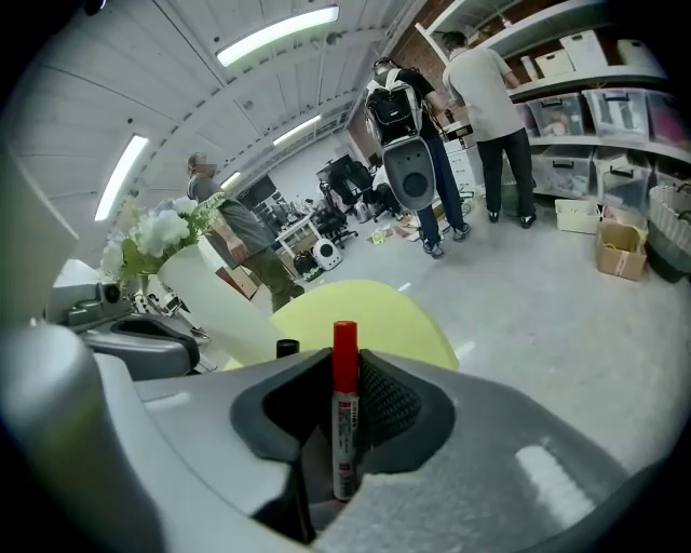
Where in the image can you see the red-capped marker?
[342,431]

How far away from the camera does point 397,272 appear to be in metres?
1.369

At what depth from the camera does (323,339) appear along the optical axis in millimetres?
234

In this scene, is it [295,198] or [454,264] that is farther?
[295,198]

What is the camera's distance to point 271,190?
443.0 cm

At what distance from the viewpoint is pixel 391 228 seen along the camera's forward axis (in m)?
2.103

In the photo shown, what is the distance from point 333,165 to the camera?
13.818 ft

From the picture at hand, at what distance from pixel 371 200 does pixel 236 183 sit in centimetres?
371.2

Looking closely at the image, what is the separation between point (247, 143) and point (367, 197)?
279.2cm

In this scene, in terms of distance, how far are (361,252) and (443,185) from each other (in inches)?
49.87

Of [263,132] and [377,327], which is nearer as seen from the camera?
[377,327]

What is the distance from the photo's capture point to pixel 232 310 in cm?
20.5

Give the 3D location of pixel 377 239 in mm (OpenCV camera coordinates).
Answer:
(387, -419, 1973)

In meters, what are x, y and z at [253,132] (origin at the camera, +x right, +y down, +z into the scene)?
(-1.802, -2.737, 2.325)

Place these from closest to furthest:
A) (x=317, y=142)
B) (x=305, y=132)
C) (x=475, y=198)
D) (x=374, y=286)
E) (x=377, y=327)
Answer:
(x=377, y=327)
(x=374, y=286)
(x=475, y=198)
(x=305, y=132)
(x=317, y=142)

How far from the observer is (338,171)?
14.033 ft

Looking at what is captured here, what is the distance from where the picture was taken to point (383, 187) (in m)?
2.236

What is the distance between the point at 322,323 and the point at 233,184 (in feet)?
16.567
